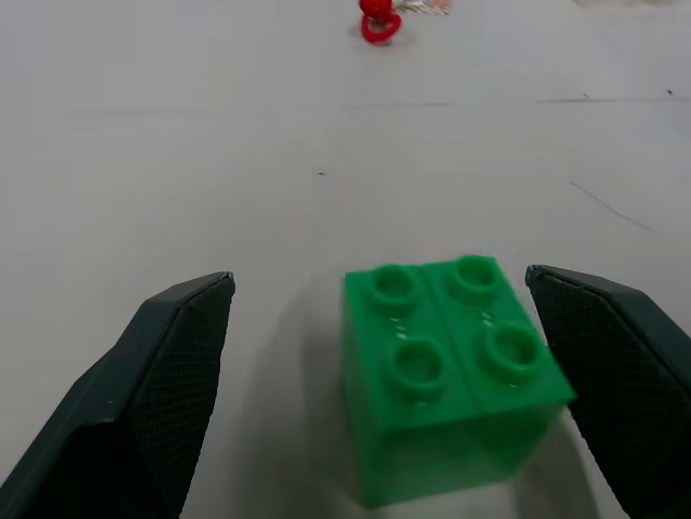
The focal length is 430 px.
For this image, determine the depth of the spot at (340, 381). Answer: About 10.6 cm
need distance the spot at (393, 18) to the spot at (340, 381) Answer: About 23.1 cm
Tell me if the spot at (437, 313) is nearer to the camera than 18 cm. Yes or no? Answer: Yes
